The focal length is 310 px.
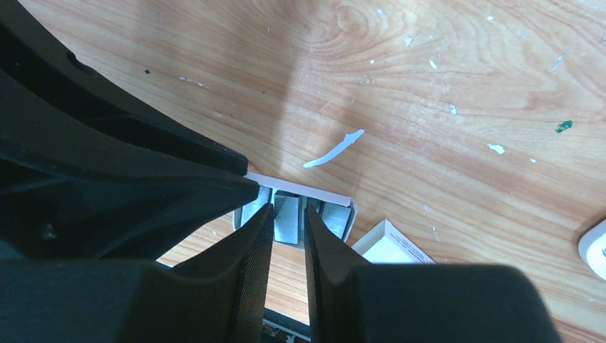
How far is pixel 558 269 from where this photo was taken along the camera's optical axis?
0.478 ft

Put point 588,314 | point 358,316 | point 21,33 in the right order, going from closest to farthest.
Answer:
point 358,316
point 21,33
point 588,314

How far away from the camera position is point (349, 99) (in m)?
0.139

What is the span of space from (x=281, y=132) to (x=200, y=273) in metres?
0.093

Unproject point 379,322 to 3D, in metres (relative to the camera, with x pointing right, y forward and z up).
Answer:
(0.008, 0.030, -0.015)

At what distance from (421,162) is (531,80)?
0.053 metres

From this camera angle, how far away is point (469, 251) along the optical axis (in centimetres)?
15.2

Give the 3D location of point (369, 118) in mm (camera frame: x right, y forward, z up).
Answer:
(31, 140, 23)

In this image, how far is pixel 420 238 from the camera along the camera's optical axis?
0.506ft

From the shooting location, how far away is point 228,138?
0.157 metres

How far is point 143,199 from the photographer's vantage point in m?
0.103

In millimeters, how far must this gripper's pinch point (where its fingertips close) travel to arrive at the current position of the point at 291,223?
7

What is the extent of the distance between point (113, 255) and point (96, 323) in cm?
9.3

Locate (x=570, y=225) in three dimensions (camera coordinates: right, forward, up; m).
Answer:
(0.123, 0.138, -0.025)

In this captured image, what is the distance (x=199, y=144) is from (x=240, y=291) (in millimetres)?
71

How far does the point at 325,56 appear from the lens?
0.135 metres

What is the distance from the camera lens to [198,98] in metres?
0.153

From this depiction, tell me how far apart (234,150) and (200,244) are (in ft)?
0.215

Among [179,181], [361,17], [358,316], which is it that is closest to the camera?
[358,316]

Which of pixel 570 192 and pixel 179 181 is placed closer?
pixel 179 181

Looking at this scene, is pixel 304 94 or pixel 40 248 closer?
pixel 40 248

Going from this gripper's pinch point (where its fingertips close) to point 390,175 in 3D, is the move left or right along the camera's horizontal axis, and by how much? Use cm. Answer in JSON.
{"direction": "right", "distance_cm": 4.9}

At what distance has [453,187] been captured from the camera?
14.3cm

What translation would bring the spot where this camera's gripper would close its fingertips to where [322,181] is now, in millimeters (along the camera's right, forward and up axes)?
(17, 6, 14)

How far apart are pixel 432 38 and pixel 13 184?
0.143 meters

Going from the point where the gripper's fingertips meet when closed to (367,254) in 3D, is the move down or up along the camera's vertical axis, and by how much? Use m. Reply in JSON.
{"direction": "down", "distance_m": 0.021}
